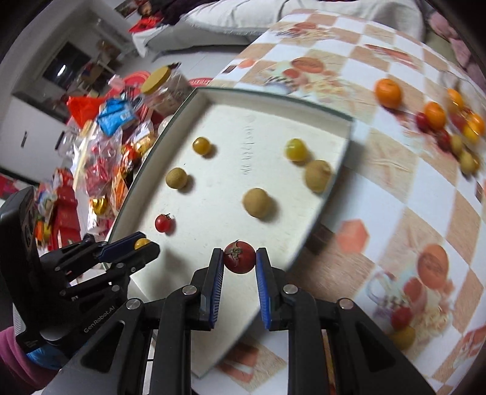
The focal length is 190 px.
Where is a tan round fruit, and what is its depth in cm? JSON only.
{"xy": [176, 179], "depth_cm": 20.0}
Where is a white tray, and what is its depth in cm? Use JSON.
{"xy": [248, 126], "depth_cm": 20.6}
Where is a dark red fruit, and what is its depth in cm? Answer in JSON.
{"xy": [240, 257], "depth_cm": 11.1}
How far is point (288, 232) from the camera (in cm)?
16.2
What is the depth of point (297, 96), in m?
0.20
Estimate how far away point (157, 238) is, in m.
0.22
